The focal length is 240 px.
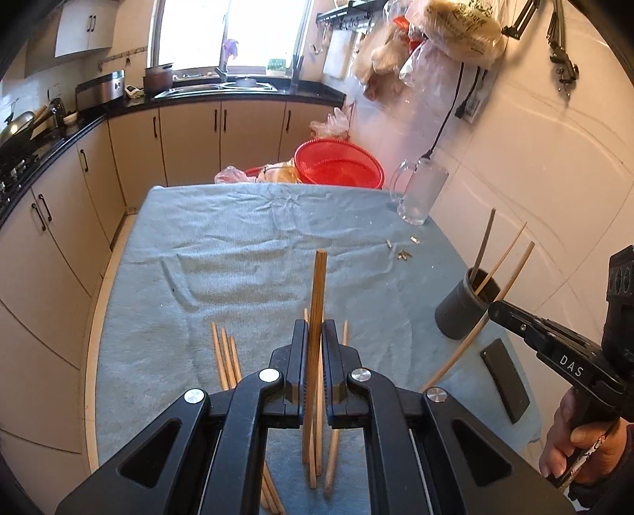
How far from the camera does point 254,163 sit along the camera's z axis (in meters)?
1.402

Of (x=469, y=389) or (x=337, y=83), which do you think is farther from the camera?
(x=337, y=83)

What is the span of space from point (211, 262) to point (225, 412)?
324 mm

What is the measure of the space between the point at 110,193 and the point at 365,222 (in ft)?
4.914

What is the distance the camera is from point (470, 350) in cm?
33.9

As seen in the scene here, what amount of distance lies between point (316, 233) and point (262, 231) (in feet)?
0.325

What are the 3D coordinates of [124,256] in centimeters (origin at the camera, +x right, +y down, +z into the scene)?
(-32.3, -1.3, 32.0)

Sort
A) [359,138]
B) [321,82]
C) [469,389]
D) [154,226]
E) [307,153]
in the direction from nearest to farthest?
[469,389] < [154,226] < [307,153] < [359,138] < [321,82]

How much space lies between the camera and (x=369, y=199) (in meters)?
0.583

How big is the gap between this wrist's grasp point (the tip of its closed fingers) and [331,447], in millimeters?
191

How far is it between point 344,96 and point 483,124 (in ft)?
3.274

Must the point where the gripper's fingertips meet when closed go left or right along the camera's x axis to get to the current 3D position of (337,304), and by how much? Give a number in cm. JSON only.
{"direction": "right", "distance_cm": 3.5}

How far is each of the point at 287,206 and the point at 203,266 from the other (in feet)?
0.735

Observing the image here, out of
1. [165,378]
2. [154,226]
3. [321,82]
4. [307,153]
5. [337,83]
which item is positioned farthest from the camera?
[321,82]

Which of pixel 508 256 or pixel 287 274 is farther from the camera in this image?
pixel 508 256

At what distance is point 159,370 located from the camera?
231mm

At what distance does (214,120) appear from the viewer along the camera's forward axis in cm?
110.8

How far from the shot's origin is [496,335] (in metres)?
0.370

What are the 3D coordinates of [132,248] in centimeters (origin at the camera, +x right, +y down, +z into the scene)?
(-31.7, -2.8, 33.6)

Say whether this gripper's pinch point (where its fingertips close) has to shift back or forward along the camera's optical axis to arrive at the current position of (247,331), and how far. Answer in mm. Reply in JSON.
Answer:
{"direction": "forward", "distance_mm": 167}

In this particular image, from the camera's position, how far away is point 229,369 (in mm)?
254

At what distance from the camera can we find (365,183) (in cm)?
92.0

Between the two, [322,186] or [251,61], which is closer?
[322,186]

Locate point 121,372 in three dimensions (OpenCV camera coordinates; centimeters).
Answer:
(-24.1, 13.5, 20.8)

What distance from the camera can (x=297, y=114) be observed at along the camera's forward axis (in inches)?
48.07

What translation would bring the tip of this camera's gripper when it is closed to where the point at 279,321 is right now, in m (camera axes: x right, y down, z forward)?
(-0.046, 0.042, 0.187)

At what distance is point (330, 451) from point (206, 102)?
148.6cm
